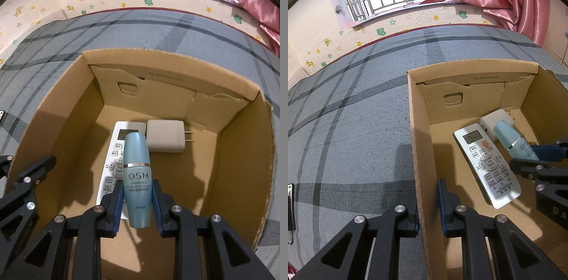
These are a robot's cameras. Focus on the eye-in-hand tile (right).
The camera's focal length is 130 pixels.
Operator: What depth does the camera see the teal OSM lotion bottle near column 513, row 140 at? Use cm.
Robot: The camera is 12.3 centimetres from the teal OSM lotion bottle near column 513, row 140.
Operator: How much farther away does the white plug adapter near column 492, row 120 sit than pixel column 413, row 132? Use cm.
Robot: 8.7 centimetres farther.
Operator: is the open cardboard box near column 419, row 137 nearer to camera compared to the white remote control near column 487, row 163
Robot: Yes.
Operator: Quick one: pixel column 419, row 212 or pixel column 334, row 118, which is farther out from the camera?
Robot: Pixel column 334, row 118 lies farther out.
